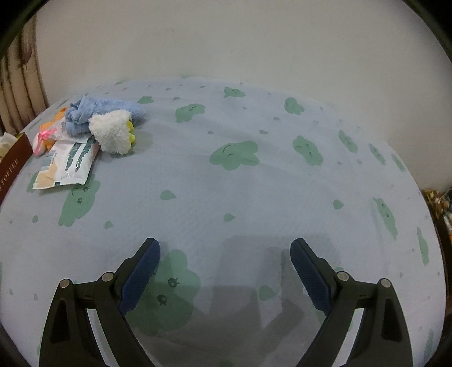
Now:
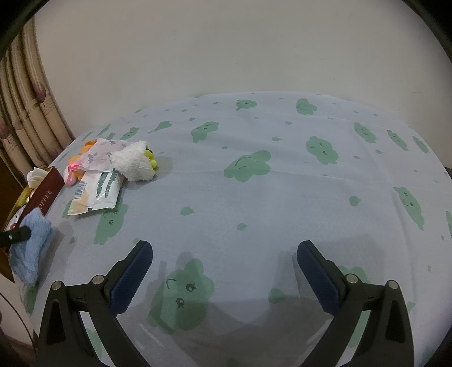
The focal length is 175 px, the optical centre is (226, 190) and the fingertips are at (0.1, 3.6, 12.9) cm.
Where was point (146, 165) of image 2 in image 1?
[124, 135]
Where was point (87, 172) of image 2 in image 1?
[57, 141]
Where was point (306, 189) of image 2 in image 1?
[292, 186]
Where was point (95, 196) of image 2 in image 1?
[64, 169]
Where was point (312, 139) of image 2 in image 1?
[299, 138]
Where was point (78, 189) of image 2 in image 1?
[46, 159]
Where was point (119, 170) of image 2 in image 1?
[94, 134]
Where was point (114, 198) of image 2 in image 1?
[85, 172]
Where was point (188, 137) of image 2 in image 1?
[171, 116]
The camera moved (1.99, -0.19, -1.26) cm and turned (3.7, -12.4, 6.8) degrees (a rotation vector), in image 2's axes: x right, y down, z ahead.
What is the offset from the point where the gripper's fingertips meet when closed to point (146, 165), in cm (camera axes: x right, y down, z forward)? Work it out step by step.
In image 1: (124, 135)
Lens distortion: too large to triangulate
Estimated depth ≈ 18.5 cm
Right of the camera ≈ -9.3 cm
Down from the camera ≈ -2.9 cm
From the fingertips = (right, down, depth) - fingertips = (-9.3, -2.9, 18.5) - (0.1, 3.6, 12.9) = (-9.4, -6.5, 5.6) cm
Would closing now pinch that exact spot? no
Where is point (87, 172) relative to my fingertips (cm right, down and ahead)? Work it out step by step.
In image 1: (57, 141)
Lens distortion: too large to triangulate
Estimated depth ≈ 19.6 cm
Right of the camera ≈ -20.7 cm
Down from the camera ≈ -2.8 cm
From the fingertips = (right, down, depth) - fingertips = (-20.7, -2.8, 19.6) - (0.1, 3.6, 12.9) = (-20.8, -6.4, 6.7) cm
Would closing now pinch that exact spot? no
